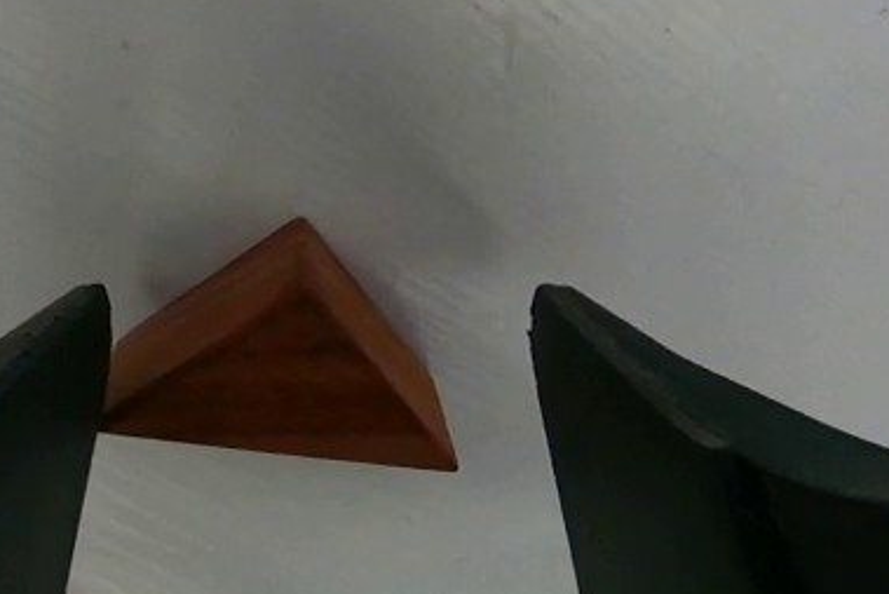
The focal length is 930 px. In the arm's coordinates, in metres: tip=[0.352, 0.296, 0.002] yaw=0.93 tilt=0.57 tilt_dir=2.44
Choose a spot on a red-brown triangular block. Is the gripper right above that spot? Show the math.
Red-brown triangular block: pixel (282, 374)
Going straight down, the gripper lands at: (326, 285)
Offset right in the picture ≈ -0.007 m
Offset up in the picture ≈ -0.009 m
Picture right, in the arm's axes = (cos(yaw), sin(yaw)) = (cos(0.93), sin(0.93)) = (0.598, 0.802)
Picture up, in the arm's axes = (-sin(yaw), cos(yaw)) = (-0.802, 0.598)
Move = offset right × picture right + offset up × picture up = -0.007 × (0.598, 0.802) + (-0.009) × (-0.802, 0.598) = (0.003, -0.011) m
New position = tip + move = (0.352, 0.296) + (0.003, -0.011) = (0.355, 0.285) m
Distance to move = √(0.003² + (-0.011)²) = 0.011 m
Lined up (within 0.02 m)? 0.011 < 0.02, so yes
